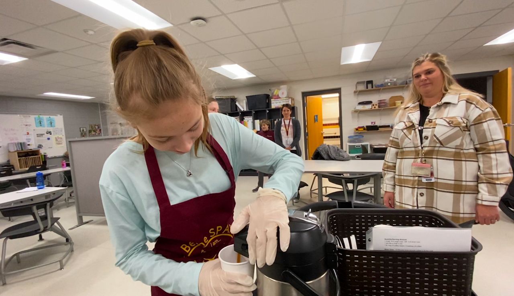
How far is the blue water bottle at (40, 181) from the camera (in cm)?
295.9
